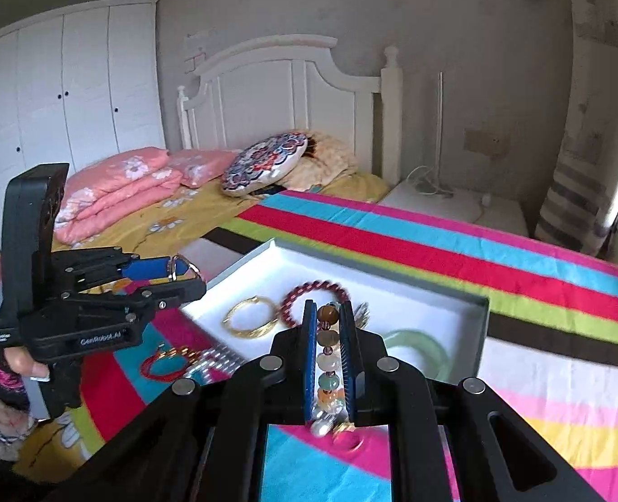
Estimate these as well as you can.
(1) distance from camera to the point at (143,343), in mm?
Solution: Somewhere near 272 millimetres.
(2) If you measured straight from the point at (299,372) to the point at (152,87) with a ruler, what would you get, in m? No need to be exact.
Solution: Approximately 2.51 metres.
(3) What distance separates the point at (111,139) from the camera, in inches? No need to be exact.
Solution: 64 inches from the camera.
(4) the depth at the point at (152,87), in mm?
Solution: Roughly 1732 millimetres.
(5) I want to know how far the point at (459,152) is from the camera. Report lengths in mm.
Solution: Its depth is about 912 millimetres.
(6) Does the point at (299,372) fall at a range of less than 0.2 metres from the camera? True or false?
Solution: True
